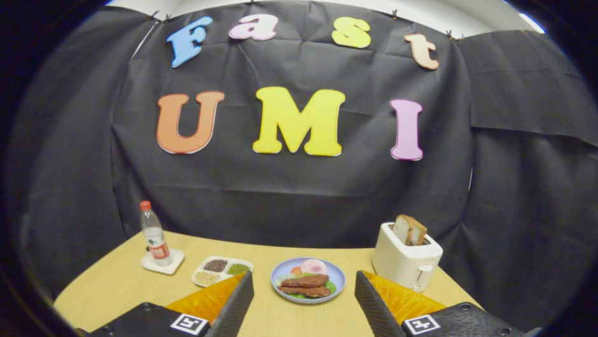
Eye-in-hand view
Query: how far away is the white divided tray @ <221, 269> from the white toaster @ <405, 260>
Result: approximately 498 millimeters
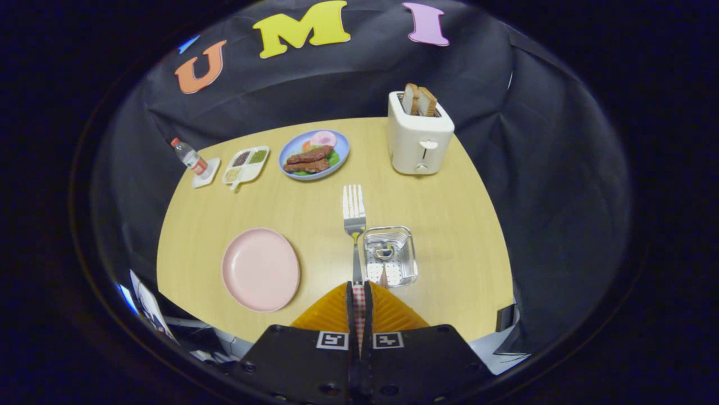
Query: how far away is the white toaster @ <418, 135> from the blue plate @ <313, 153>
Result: approximately 277 millimeters
